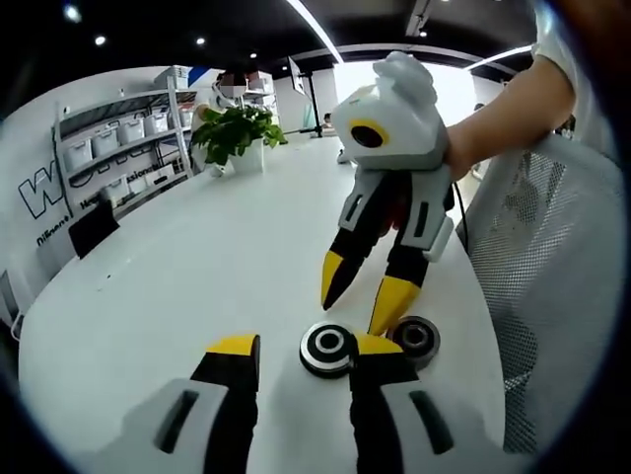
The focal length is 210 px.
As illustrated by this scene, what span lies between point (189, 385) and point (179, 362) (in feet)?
0.423

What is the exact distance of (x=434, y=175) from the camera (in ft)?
0.408

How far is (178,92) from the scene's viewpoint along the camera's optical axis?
1710 mm

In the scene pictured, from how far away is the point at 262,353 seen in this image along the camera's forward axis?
0.147 meters

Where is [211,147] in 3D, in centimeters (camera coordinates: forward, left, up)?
(66.9, 37.8, 34.9)

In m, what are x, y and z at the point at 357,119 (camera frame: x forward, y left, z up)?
(0.114, -0.029, 0.076)

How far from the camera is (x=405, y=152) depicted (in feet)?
0.394

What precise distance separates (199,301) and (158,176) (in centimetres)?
255.0

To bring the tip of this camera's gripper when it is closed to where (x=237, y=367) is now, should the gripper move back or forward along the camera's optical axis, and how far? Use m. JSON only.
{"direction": "back", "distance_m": 0.046}

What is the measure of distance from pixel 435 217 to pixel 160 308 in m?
0.294

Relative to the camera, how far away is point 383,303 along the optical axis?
12.9 centimetres

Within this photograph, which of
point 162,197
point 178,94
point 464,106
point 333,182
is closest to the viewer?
point 333,182

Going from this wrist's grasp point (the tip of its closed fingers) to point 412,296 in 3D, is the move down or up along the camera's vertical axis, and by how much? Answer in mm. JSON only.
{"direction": "up", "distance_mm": 21}

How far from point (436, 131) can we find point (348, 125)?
6.0cm

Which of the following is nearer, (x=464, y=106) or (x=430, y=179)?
(x=430, y=179)

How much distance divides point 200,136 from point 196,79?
3.345 metres

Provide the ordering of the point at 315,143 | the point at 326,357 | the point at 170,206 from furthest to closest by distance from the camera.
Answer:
the point at 315,143, the point at 170,206, the point at 326,357

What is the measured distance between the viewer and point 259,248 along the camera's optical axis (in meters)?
0.284

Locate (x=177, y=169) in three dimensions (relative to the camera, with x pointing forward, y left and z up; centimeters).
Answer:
(228.5, 180.6, 95.3)

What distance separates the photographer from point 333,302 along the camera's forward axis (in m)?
0.176

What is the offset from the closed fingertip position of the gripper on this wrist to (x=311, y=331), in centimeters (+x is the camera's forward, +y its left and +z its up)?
(2.6, 0.4, -0.8)

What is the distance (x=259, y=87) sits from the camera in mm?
3522

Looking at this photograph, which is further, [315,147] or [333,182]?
[315,147]

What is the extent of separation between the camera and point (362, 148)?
13.8 centimetres

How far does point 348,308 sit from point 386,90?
0.569 ft

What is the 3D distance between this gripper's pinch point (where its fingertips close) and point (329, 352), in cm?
2.0

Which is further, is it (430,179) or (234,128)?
(234,128)
